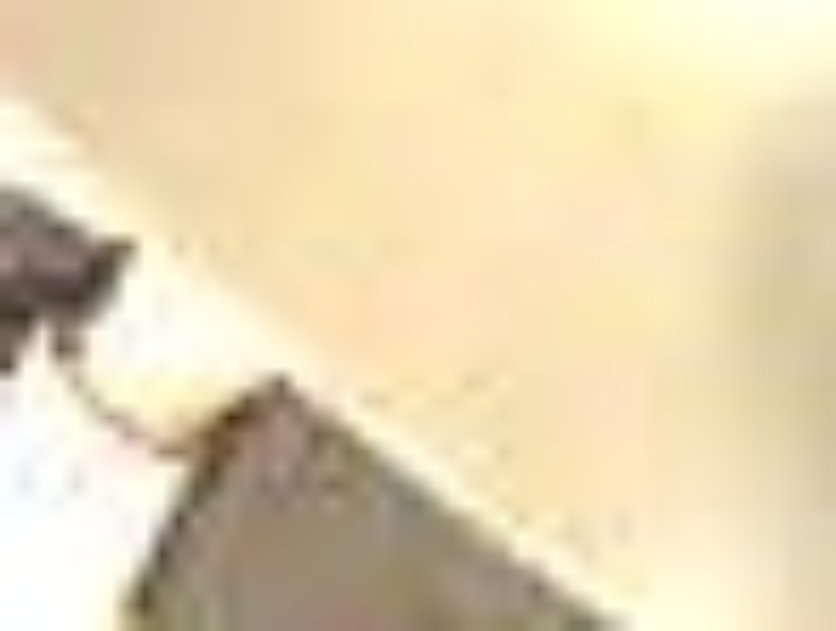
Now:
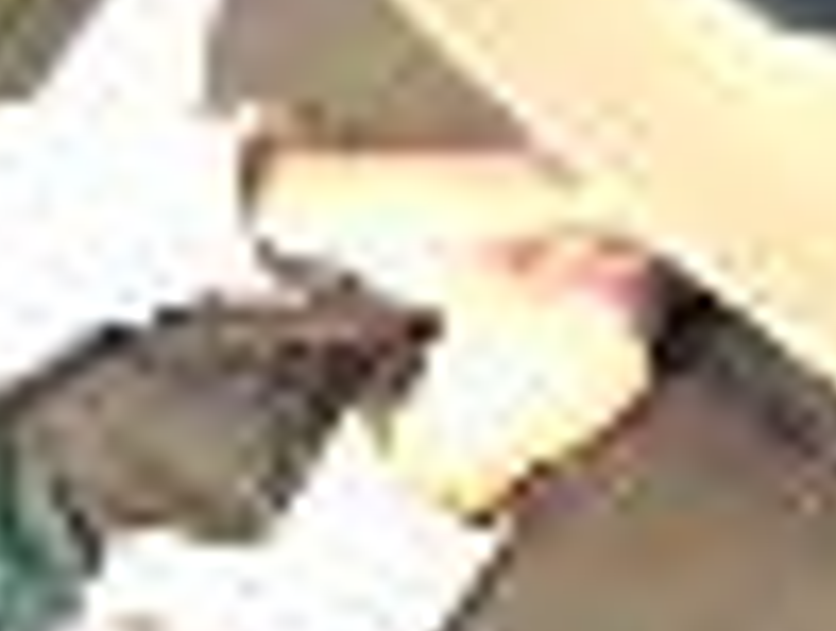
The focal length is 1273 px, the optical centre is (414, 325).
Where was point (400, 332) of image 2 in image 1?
[88, 261]
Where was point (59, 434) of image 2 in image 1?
out of view
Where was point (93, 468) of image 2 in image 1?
out of view
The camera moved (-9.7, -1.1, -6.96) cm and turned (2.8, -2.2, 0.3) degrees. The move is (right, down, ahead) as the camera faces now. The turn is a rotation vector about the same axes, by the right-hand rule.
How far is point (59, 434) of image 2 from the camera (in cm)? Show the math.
Same point in image 1: out of view, so can't triangulate
Depth by eye ≈ 64.4 cm
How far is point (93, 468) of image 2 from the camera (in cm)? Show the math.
Same point in image 1: out of view, so can't triangulate
Depth by eye ≈ 63.8 cm
